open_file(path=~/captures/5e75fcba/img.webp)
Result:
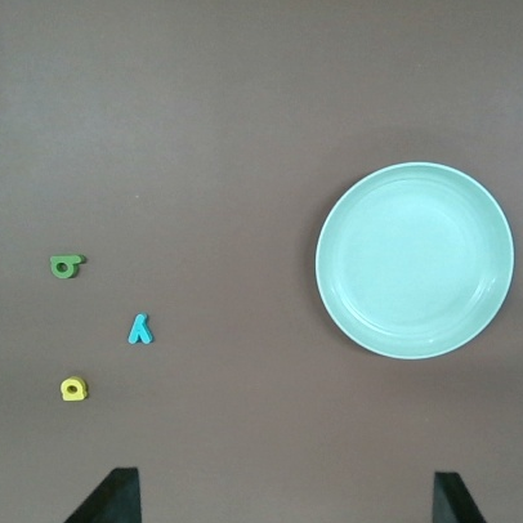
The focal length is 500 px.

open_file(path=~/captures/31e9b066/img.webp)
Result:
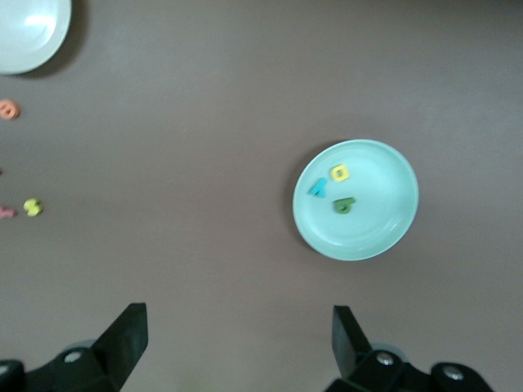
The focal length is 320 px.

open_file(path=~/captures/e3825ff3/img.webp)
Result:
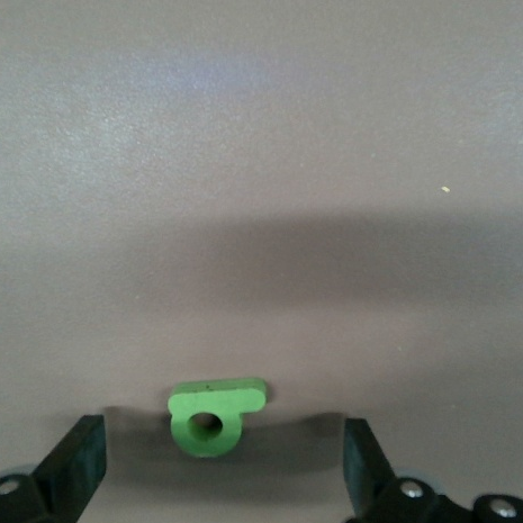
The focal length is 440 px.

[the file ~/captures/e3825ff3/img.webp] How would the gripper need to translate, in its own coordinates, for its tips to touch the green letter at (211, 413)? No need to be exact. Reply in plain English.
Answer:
To get to the green letter at (211, 413): 1 cm to the left, 1 cm up and 1 cm back.
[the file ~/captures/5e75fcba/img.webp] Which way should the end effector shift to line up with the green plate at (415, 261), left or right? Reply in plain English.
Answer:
That's right.
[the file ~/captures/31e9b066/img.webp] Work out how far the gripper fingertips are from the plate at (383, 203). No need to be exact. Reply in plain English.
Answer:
My estimate: 42 cm.
